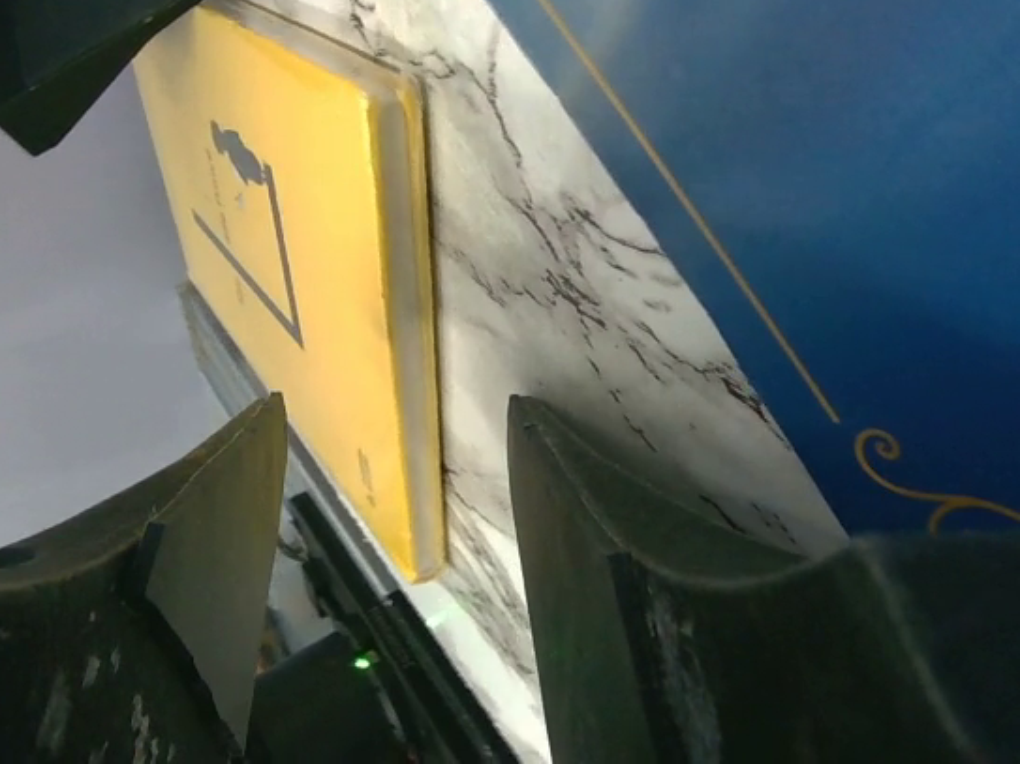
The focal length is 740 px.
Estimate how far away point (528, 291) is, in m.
0.13
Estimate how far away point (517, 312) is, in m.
0.14
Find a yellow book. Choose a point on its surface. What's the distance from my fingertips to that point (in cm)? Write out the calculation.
Where the fingertips would meet: at (395, 415), depth ≈ 14.9 cm
Yellow book: at (288, 136), depth ≈ 17.5 cm
Forward = object depth - fingertip depth = 17.5 - 14.9 = 2.6 cm
Right of the fingertips ≈ -2.7 cm
Down from the fingertips ≈ -6.3 cm
Total distance = sqrt(forward^2 + right^2 + down^2) = sqrt(2.6^2 + (-2.7)^2 + (-6.3)^2) = 7.3 cm
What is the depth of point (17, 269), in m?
0.44
